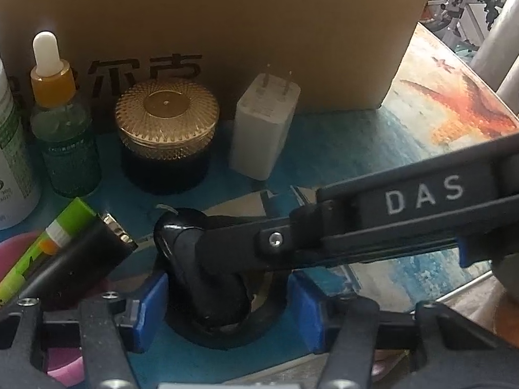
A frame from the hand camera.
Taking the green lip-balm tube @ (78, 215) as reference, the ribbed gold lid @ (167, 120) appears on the right side in the photo.
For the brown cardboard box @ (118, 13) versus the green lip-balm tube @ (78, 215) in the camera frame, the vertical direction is up.
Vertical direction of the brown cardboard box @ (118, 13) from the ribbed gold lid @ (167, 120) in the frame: up
